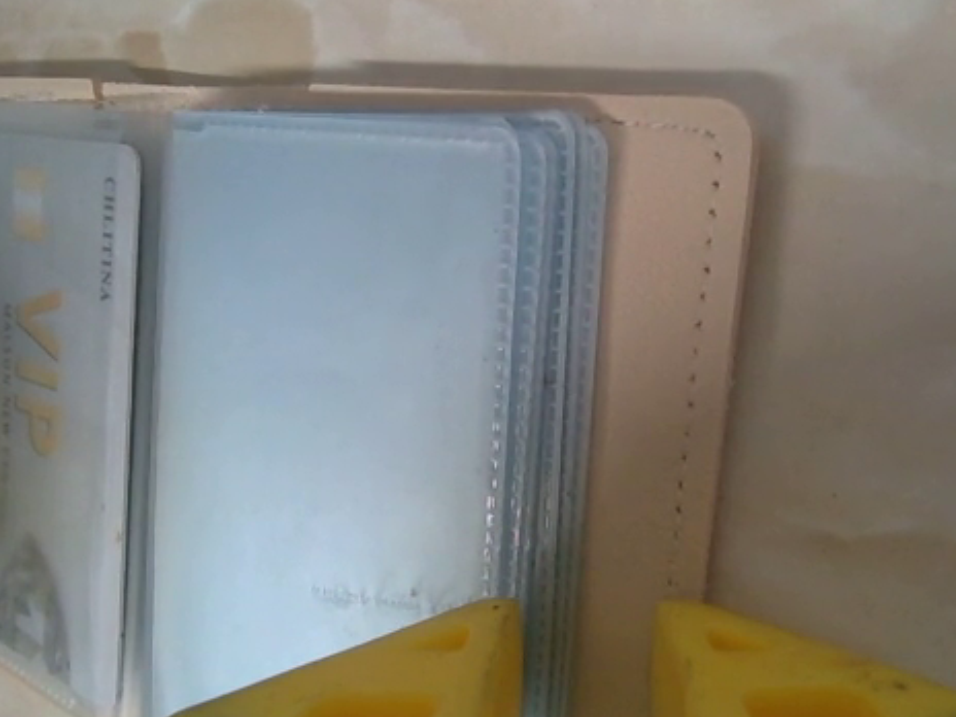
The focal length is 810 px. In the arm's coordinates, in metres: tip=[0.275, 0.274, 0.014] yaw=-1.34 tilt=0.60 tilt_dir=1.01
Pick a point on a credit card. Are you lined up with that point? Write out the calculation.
Credit card: pixel (42, 209)
Where the gripper would land, going straight down: (600, 630)
Gap right in the image ≈ -0.090 m
Gap up in the image ≈ 0.054 m
Image right, in the arm's axes = (cos(yaw), sin(yaw)) = (cos(-1.34), sin(-1.34)) = (0.229, -0.973)
Image up, in the arm's axes = (-sin(yaw), cos(yaw)) = (0.973, 0.229)
Move = gap right × image right + gap up × image up = -0.090 × (0.229, -0.973) + 0.054 × (0.973, 0.229) = (0.032, 0.100) m
Goal = tip + move = (0.275, 0.274) + (0.032, 0.100) = (0.307, 0.374) m
Distance to move = √(0.032² + 0.100²) = 0.105 m
Lined up (within 0.02 m)? 0.105 ≥ 0.02, so no
